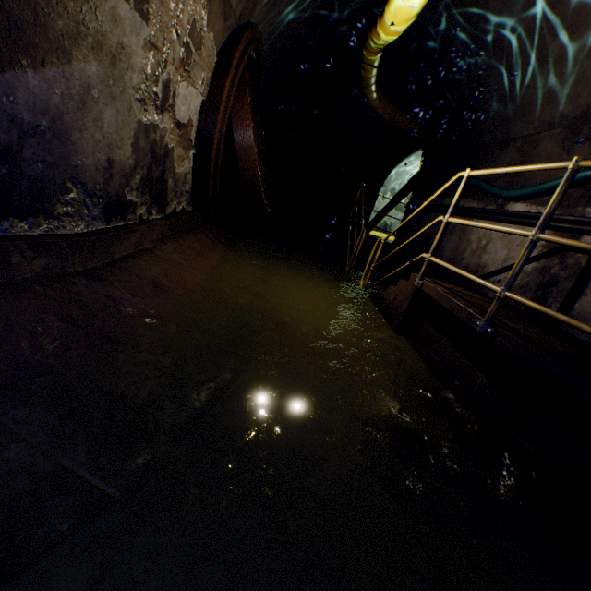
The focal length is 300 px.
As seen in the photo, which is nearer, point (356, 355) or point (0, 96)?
point (0, 96)

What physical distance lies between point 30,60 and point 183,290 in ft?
6.10

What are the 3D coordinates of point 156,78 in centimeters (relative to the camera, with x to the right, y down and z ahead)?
(-121, -189, 257)

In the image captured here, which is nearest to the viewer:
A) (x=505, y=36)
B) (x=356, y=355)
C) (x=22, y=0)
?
(x=22, y=0)

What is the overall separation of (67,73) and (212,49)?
2.44 meters

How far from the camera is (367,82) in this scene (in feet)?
23.5

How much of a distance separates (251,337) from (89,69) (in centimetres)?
219

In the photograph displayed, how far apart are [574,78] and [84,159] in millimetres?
5295

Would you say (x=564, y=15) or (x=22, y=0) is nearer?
(x=22, y=0)

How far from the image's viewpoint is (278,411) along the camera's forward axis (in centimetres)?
214

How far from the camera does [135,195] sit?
2.82 meters

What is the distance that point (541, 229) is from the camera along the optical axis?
2.12 metres

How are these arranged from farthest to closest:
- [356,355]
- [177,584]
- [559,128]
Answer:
[559,128] > [356,355] > [177,584]

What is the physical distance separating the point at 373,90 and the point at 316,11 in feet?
9.94

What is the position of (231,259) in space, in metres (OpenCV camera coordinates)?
(-1.03, -0.59, 4.76)

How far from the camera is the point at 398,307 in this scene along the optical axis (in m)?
3.89

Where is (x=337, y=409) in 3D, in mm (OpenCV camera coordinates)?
(336, 913, 2365)

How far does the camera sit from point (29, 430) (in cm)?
130

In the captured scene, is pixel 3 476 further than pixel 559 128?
No

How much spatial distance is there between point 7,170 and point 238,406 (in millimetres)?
1954

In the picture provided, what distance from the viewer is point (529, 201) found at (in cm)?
405

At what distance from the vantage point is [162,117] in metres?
2.90

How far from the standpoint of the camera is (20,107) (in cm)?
160
